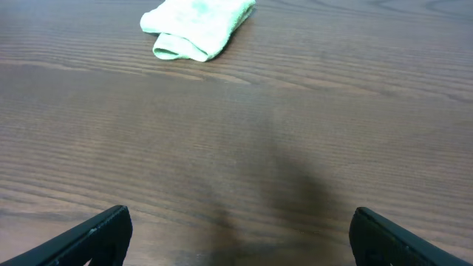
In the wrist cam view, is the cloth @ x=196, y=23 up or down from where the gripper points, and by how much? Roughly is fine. 6 cm up
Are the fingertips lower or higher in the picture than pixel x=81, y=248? higher
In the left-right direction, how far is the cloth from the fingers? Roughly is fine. 6 cm left
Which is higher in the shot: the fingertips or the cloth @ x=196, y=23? the cloth @ x=196, y=23
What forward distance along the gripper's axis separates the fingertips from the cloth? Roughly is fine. 30 cm
